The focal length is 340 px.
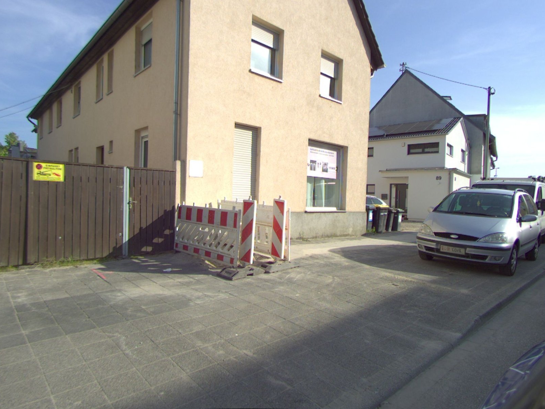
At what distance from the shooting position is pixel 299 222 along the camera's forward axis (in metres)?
9.90

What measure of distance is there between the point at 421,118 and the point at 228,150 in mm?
27622

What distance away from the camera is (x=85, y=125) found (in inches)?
517

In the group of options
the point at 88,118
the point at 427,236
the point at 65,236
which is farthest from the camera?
the point at 88,118

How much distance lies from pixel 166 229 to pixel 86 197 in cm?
172

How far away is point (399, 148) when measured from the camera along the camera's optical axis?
2375 cm

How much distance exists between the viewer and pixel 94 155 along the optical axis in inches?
477

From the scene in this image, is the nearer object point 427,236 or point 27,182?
point 27,182

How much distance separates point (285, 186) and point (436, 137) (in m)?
16.7

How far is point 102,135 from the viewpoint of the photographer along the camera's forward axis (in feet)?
38.1

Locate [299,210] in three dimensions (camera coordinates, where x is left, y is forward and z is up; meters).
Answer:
(-0.77, 9.90, -0.17)

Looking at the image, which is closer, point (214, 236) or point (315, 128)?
point (214, 236)

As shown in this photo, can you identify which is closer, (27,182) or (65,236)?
(27,182)

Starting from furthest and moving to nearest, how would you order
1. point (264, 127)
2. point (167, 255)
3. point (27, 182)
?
1. point (264, 127)
2. point (167, 255)
3. point (27, 182)

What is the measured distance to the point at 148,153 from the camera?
8.72 meters

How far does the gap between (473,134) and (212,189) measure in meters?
27.8

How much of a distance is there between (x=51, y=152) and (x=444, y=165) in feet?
76.7

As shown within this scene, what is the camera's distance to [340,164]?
11634mm

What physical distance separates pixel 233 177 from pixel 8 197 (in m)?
4.55

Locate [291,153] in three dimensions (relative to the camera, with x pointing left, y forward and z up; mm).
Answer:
(-516, 9584, 1395)

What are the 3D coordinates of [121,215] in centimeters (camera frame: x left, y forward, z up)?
(295, 638, -21)

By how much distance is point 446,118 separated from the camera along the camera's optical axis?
25.1 meters

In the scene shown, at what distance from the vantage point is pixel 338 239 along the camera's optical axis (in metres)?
10.5
